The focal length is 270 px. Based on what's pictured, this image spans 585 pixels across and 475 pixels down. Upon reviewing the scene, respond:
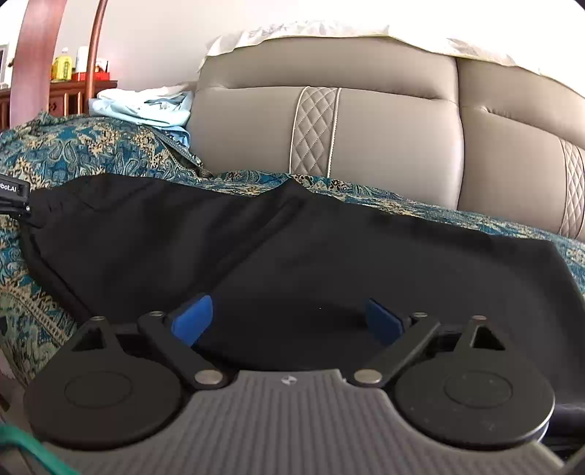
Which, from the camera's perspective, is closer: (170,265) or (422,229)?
(170,265)

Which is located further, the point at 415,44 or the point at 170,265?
the point at 415,44

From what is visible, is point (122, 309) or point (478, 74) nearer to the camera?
point (122, 309)

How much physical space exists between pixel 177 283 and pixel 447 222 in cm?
33.3

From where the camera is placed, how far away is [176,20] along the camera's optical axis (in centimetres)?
86.7

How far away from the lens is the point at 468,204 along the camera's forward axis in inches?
20.05

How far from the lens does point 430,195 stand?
0.520 metres

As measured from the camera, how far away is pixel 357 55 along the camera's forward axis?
1.774ft

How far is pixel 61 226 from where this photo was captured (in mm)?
252

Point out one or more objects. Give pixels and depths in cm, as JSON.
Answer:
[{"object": "grey leather sofa", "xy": [384, 146], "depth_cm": 52.4}]

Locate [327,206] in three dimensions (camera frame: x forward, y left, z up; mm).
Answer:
(284, -40, 25)

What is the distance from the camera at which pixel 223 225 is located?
10.45 inches

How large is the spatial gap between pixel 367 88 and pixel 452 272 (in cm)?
51.9

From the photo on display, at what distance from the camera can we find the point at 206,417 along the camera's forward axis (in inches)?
1.68

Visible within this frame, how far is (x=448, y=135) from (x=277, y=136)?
38.3 centimetres

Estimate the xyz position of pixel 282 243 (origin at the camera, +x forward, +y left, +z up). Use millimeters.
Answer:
(230, 6, -11)

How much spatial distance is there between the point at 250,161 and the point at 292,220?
38.4 cm

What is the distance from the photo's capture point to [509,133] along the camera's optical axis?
1.479 feet
